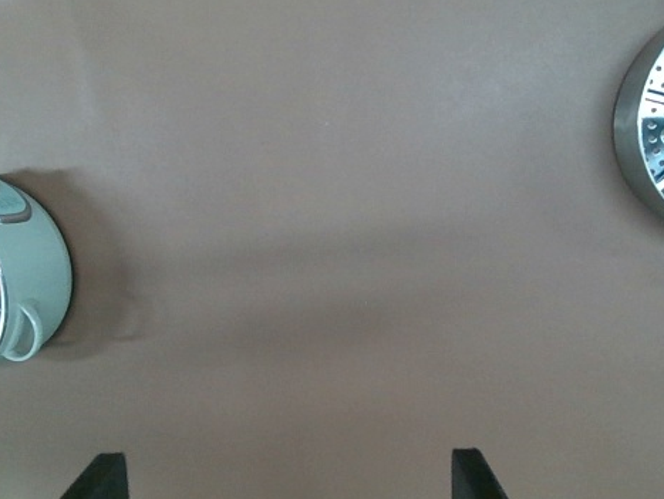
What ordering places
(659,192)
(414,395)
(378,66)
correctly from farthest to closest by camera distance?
(414,395), (378,66), (659,192)

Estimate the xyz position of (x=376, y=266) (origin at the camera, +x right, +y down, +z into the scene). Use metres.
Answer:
(0.052, 0.020, 0.657)

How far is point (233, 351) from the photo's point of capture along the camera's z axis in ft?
2.345

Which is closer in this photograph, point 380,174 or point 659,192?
point 659,192

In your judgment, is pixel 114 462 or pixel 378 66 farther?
pixel 378 66

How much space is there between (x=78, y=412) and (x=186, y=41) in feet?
1.756

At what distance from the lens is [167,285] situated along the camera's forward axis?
717mm

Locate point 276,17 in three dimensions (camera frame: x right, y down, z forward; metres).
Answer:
(-0.063, -0.264, 0.628)

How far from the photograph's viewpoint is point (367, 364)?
0.681 m

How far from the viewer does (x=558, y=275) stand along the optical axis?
0.617 metres

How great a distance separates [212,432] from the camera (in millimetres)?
744

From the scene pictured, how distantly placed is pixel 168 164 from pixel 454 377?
1.439ft

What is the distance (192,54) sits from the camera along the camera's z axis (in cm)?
65.5

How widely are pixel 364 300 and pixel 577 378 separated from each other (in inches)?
10.34

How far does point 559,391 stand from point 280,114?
46.0 cm

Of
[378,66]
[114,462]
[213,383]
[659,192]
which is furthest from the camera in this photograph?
[213,383]

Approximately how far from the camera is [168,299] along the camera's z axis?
0.720 meters

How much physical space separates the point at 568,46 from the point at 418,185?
210 millimetres

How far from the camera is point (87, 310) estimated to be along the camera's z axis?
2.455 feet

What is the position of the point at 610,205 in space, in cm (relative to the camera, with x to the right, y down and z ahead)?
(30.1, -4.8, 59.3)

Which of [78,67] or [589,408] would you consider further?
[78,67]

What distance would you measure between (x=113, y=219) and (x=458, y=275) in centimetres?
44.5

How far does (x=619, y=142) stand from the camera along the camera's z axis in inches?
22.27
